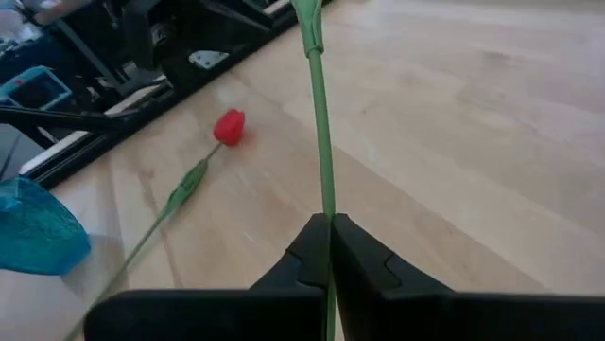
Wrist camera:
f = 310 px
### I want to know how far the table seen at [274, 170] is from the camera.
0.314 meters

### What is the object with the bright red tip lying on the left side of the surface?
A red flower, apparently a rose

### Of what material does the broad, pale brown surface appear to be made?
The surface appears to be made of wood.

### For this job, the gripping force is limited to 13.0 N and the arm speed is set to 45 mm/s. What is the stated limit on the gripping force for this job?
13.0 N

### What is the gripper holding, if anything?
A thin green stem

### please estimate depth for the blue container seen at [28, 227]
0.285 meters

